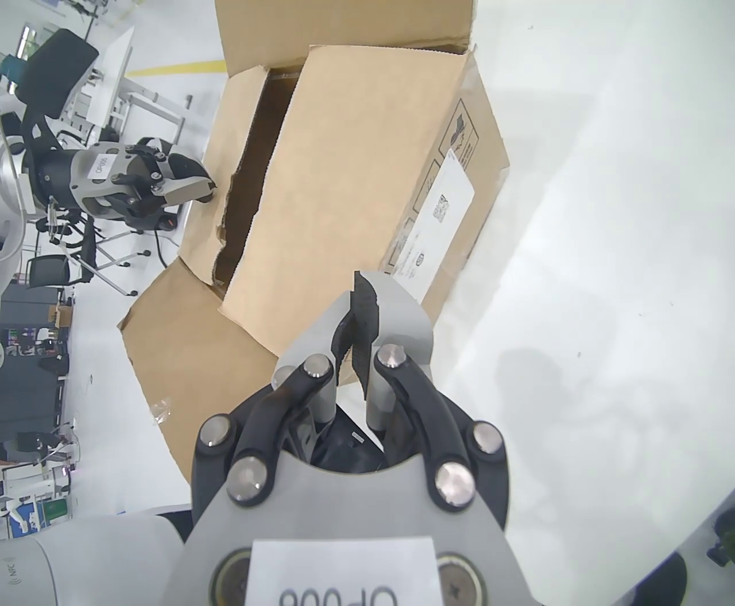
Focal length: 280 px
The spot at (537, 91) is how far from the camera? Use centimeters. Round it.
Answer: 26 cm
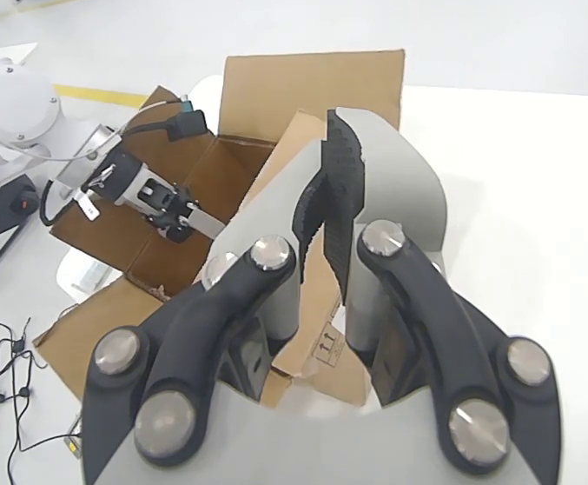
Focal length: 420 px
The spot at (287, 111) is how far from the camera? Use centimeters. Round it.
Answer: 53 cm
